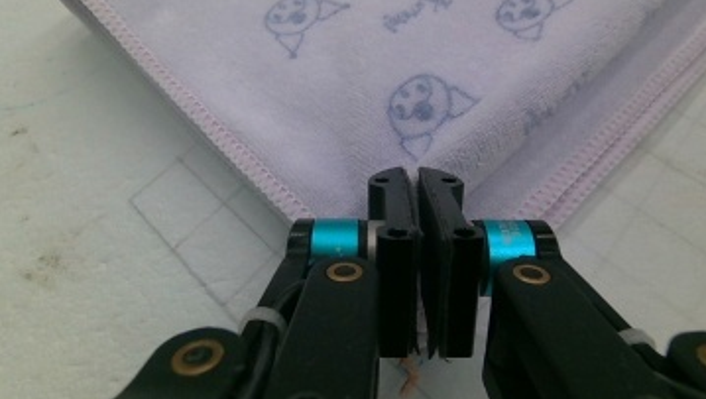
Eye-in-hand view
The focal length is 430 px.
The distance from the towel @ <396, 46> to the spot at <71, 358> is fourteen centimetres.
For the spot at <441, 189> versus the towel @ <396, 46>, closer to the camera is the spot at <441, 189>.
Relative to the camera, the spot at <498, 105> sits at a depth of thirteen centimetres.
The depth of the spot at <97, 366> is twelve centimetres.
